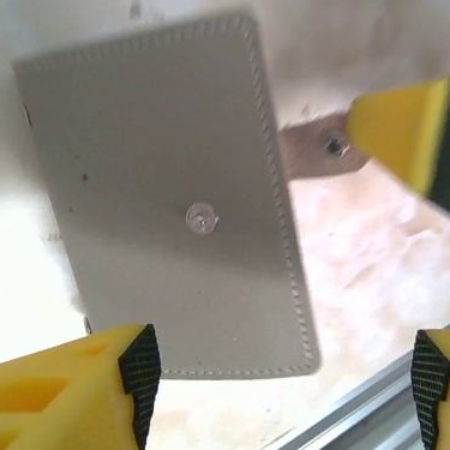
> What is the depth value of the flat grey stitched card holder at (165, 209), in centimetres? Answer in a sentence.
It's about 13.9 centimetres away.
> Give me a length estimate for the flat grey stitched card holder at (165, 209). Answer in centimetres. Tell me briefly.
Maybe 10.9 centimetres.
